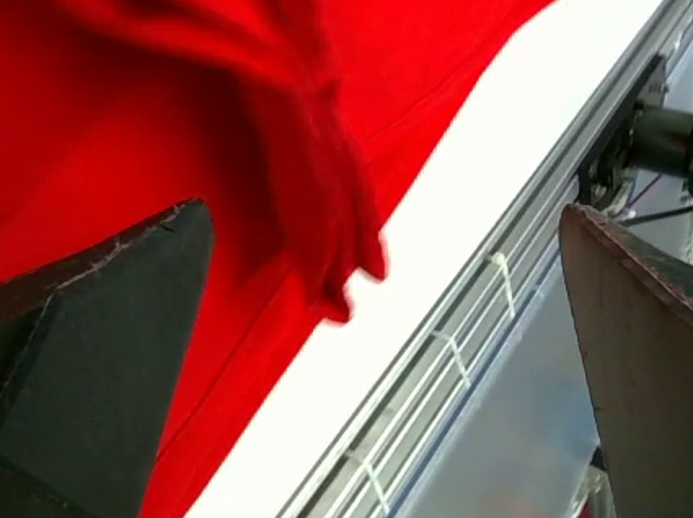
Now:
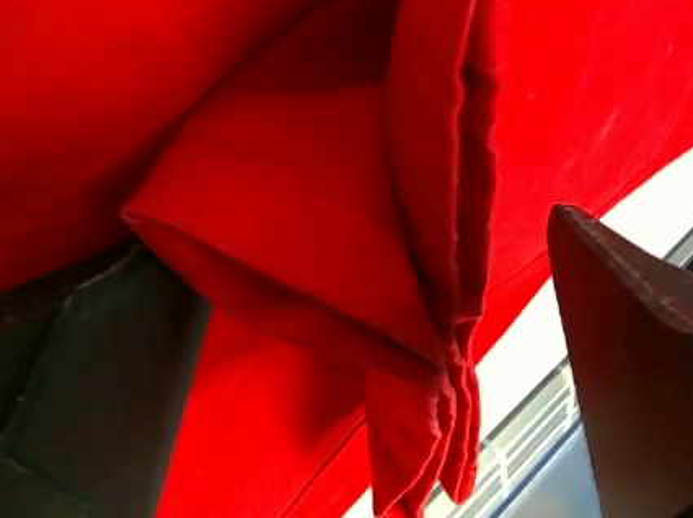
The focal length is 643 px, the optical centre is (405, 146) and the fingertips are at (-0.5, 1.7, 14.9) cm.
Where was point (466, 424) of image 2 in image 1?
[359, 184]
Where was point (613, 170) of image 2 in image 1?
[464, 11]
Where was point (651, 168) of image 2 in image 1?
[510, 23]
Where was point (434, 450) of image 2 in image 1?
[334, 207]
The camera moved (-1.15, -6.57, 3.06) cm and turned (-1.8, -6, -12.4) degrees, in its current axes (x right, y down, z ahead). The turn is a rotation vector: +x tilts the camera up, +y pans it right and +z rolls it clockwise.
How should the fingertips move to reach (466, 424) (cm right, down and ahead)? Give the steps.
In image 1: (359, 184)
Lens distortion: small
Corrected for the turn = (359, 184) rotated by (1.8, 6, 12.4) degrees = (421, 160)
Shift in y = 160 - 424 = -264 px
Pixels from centre = 160 - 146 = 14 px
Depth = (focal length * move down - pixels from centre * move ahead) / shift = (643 * (-6.57) - 14 * 3.06) / (-264) = (-4224.51 - 42.84) / (-264) = -4267.35 / (-264) = 16.2 cm
Right of the camera = (x - centre x) * depth / focal length = (466 - 405) * 16.2 / 643 = 1.5 cm
Down from the camera = (y - centre y) * depth / focal length = (424 - 146) * 16.2 / 643 = 7.0 cm
From the fingertips = (right, down, depth) - fingertips = (1.5, 7.0, 16.2) - (-0.5, 1.7, 14.9) = (2.0, 5.3, 1.3) cm
Would the fingertips close on that exact spot? no
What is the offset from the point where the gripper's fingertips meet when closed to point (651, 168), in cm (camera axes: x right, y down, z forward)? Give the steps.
In image 1: (510, 23)
Lens distortion: small
Corrected for the turn = (510, 23) rotated by (1.8, 6, 12.4) degrees = (608, 32)
Shift in y = 32 - 168 = -136 px
Pixels from centre = 32 - 146 = -114 px
Depth = (focal length * move down - pixels from centre * move ahead) / shift = (643 * (-6.57) - (-114) * 3.06) / (-136) = (-4224.51 - (-348.84)) / (-136) = -3875.67 / (-136) = 28.5 cm
Right of the camera = (x - centre x) * depth / focal length = (651 - 405) * 28.5 / 643 = 10.9 cm
Down from the camera = (y - centre y) * depth / focal length = (168 - 146) * 28.5 / 643 = 1.0 cm
From the fingertips = (right, down, depth) - fingertips = (10.9, 1.0, 28.5) - (-0.5, 1.7, 14.9) = (11.4, -0.7, 13.6) cm
Would the fingertips close on that exact spot? no
